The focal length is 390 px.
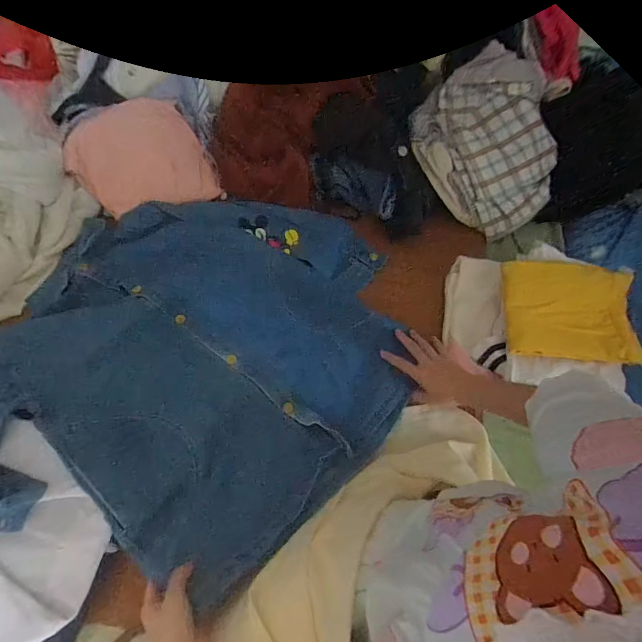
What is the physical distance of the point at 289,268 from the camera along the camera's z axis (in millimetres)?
707

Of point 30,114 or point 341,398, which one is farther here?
point 30,114

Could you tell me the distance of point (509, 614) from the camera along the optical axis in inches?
8.00

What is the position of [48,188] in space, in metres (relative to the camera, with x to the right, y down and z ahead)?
(-0.512, -0.249, 0.727)

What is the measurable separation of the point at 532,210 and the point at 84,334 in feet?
2.782

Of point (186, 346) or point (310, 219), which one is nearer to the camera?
point (186, 346)

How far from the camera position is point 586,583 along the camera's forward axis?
0.579ft

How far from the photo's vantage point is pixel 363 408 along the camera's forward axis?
620mm

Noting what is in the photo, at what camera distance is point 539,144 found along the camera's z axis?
2.365 feet

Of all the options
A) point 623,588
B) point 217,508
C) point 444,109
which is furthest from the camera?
point 444,109

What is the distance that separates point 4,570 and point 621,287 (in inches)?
37.02

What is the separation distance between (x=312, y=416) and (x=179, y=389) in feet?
0.725

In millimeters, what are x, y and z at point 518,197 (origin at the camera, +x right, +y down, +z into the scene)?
(372, -234, 733)

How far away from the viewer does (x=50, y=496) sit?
51.9 centimetres

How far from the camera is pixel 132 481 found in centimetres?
54.0

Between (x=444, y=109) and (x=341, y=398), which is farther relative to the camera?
(x=444, y=109)

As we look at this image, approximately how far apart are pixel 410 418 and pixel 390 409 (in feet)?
0.113

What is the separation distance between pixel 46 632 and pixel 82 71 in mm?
932

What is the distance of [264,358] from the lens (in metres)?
0.658

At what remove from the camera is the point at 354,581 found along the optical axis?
40.4 centimetres

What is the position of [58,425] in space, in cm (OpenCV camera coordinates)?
(-38.1, 15.3, 56.4)

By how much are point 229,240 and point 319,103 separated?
0.296 metres

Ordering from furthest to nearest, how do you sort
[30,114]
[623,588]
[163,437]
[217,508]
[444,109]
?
[30,114]
[444,109]
[163,437]
[217,508]
[623,588]
